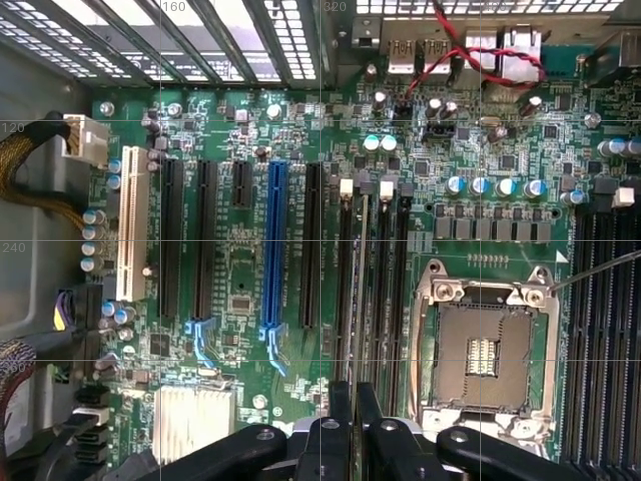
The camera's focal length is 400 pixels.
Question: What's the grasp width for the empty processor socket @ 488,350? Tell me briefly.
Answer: Around 0.05 meters across.

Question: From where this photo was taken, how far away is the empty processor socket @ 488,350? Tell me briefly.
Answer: Approximately 0.21 meters.

